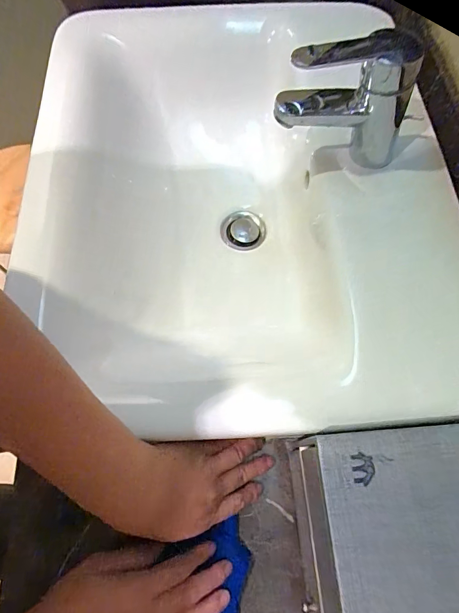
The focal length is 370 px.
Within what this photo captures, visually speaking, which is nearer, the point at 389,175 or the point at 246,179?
the point at 389,175

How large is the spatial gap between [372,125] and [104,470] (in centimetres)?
37.2

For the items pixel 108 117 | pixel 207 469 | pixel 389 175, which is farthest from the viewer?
pixel 108 117

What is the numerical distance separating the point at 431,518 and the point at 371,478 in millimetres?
41

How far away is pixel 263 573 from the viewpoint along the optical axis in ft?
1.102

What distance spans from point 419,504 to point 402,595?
52 mm

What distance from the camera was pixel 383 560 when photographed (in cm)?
22.9

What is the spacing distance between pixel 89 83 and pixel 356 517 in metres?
0.727

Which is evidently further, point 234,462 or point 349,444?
point 234,462

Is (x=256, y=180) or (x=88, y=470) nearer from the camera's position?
(x=88, y=470)

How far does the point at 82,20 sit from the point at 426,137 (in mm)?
504

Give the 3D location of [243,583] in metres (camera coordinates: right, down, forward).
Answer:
(0.013, 0.249, 0.333)

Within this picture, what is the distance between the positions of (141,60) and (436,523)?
0.640 metres

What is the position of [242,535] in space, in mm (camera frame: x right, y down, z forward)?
(12, 215, 350)

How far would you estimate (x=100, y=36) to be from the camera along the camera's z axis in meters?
0.514

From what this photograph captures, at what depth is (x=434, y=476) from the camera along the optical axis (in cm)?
24.9

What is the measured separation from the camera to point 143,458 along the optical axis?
10.50 inches

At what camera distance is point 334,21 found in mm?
619

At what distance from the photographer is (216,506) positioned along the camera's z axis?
0.990 ft

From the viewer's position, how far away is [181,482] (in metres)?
0.280

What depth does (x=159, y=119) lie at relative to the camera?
0.700 metres

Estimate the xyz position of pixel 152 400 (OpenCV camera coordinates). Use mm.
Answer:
(-67, 81, 319)

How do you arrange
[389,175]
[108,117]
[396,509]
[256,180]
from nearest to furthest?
[396,509] → [389,175] → [256,180] → [108,117]
